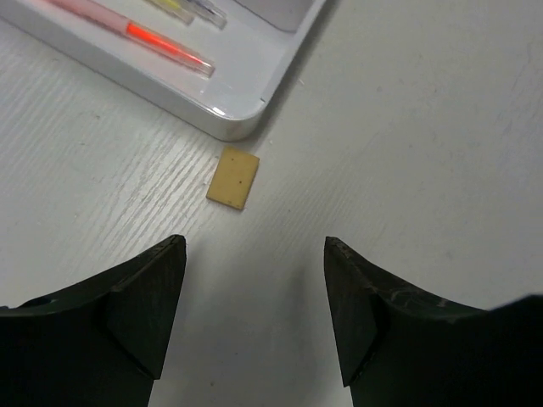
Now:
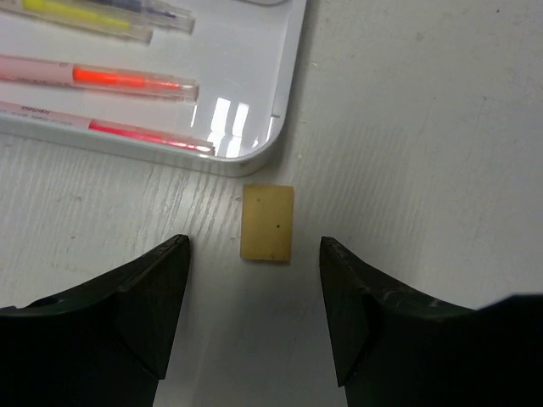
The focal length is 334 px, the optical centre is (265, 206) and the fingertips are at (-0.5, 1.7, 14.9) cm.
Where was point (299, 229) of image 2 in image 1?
[256, 190]
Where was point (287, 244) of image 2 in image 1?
[243, 197]
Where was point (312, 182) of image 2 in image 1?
[275, 162]
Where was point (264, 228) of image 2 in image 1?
[229, 180]
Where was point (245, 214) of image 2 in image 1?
[219, 168]
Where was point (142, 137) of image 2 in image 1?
[165, 82]
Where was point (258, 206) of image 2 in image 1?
[230, 164]
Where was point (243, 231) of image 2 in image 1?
[213, 180]
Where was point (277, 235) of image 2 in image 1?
[237, 188]
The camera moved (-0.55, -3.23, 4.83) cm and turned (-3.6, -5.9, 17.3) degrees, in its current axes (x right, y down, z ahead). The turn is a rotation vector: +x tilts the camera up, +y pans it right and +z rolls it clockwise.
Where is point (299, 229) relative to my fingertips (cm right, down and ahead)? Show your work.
In image 1: (256, 190)
Lens distortion: small
Without the rotation = (256, 190) rotated by (3.6, 5.9, -17.3) degrees = (282, 167)
Shift in y = 167 − 229 = -62 px
Pixels from centre = 167 − 206 = -39 px
Depth = (focal length × move down − pixels from centre × move ahead) ÷ shift = (334 × (-3.23) − (-39) × 4.83) ÷ (-62) = (-1078.82 − (-188.37)) ÷ (-62) = -890.45 ÷ (-62) = 14.4 cm
Right of the camera = (x − centre x) × depth ÷ focal length = (299 − 265) × 14.4 ÷ 334 = 1.5 cm
Down from the camera = (y − centre y) × depth ÷ focal length = (229 − 206) × 14.4 ÷ 334 = 1.0 cm
From the fingertips = (right, down, depth) − fingertips = (1.5, 1.0, 14.4) − (-0.5, 1.7, 14.9) = (2.0, -0.7, -0.5) cm
Between the fingers? maybe
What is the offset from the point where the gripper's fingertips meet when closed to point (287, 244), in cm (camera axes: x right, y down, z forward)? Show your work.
In image 1: (243, 197)
Lens distortion: small
Without the rotation = (243, 197) rotated by (3.6, 5.9, -17.3) degrees = (272, 178)
Shift in y = 178 − 244 = -66 px
Pixels from centre = 178 − 206 = -28 px
Depth = (focal length × move down − pixels from centre × move ahead) ÷ shift = (334 × (-3.23) − (-28) × 4.83) ÷ (-66) = (-1078.82 − (-135.24)) ÷ (-66) = -943.58 ÷ (-66) = 14.3 cm
Right of the camera = (x − centre x) × depth ÷ focal length = (287 − 265) × 14.3 ÷ 334 = 0.9 cm
Down from the camera = (y − centre y) × depth ÷ focal length = (244 − 206) × 14.3 ÷ 334 = 1.6 cm
From the fingertips = (right, down, depth) − fingertips = (0.9, 1.6, 14.3) − (-0.5, 1.7, 14.9) = (1.4, -0.1, -0.6) cm
Between the fingers? yes
